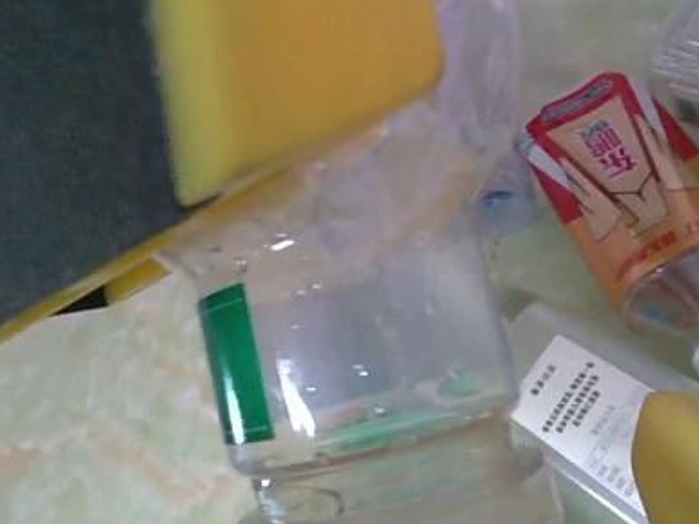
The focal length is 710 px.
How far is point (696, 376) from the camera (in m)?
0.235
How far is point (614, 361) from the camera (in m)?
0.228
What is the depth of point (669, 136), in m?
0.266
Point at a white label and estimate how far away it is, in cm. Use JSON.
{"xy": [578, 407], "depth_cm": 22.4}
